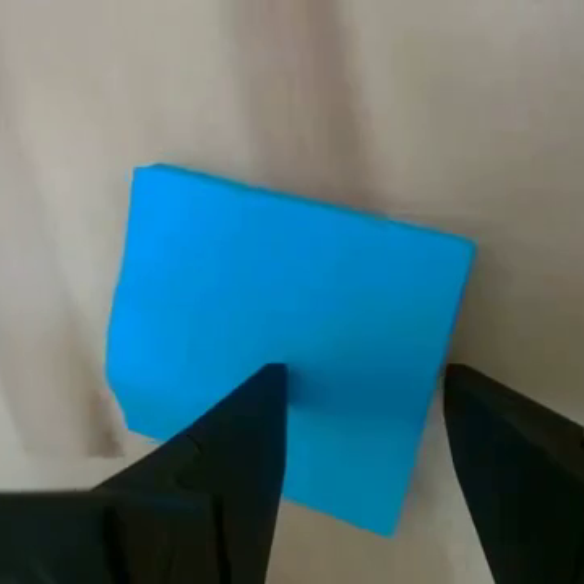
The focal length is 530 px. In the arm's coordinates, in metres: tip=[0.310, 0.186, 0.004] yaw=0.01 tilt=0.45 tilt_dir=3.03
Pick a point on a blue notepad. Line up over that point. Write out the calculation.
Blue notepad: at (276, 351)
Going straight down, the gripper lands at: (362, 383)
Offset right in the picture ~ -0.018 m
Offset up in the picture ~ 0.005 m
Picture right, in the arm's axes = (cos(yaw), sin(yaw)) = (cos(0.01), sin(0.01)) = (1.000, 0.010)
Picture up, in the arm's axes = (-sin(yaw), cos(yaw)) = (-0.010, 1.000)
Move = offset right * picture right + offset up * picture up = -0.018 * (1.000, 0.010) + 0.005 * (-0.010, 1.000) = (-0.018, 0.005) m
Goal = tip + move = (0.310, 0.186) + (-0.018, 0.005) = (0.292, 0.191) m
Distance to move = sqrt((-0.018)**2 + 0.005**2) = 0.019 m
Lined up before moving (within 0.02 m)? 0.019 < 0.02, so yes
